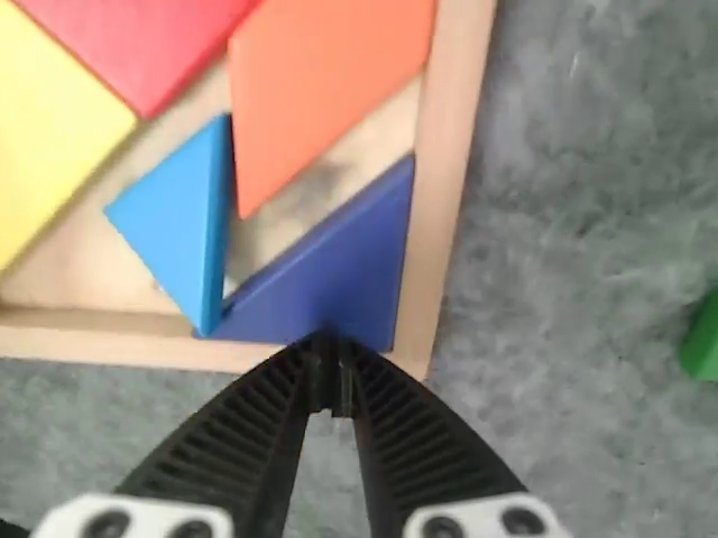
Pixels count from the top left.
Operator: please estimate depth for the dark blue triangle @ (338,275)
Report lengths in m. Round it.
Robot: 0.12m.
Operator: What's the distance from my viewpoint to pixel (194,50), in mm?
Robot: 94mm.
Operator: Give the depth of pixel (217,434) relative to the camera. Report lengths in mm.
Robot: 92mm.
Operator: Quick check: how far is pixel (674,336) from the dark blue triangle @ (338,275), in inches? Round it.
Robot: 3in.
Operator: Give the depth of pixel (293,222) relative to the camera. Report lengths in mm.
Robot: 118mm.
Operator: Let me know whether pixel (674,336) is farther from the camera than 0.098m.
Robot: Yes.
